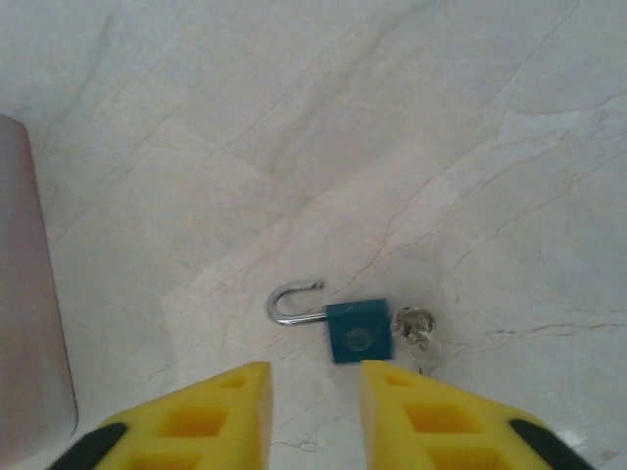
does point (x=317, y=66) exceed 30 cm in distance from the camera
Nope

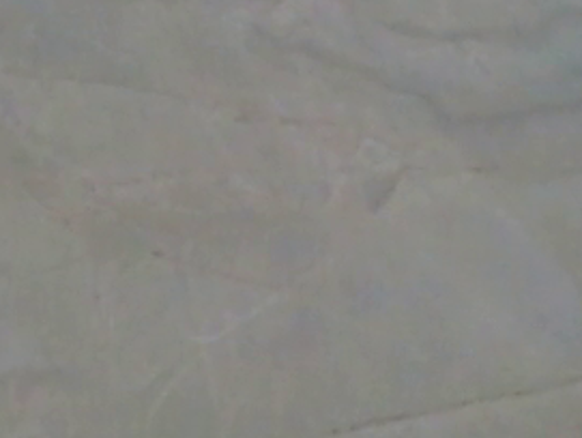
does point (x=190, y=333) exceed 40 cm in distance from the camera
Nope

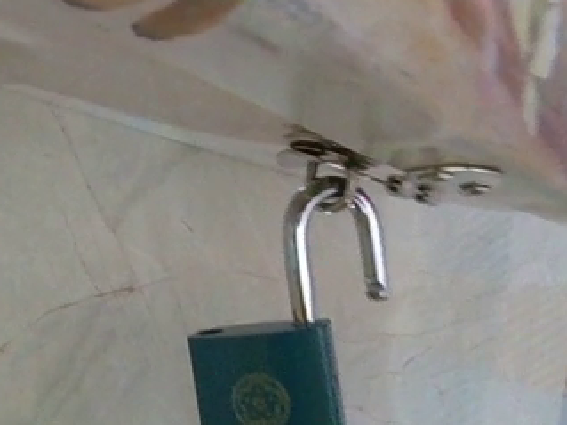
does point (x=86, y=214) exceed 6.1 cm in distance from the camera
Yep

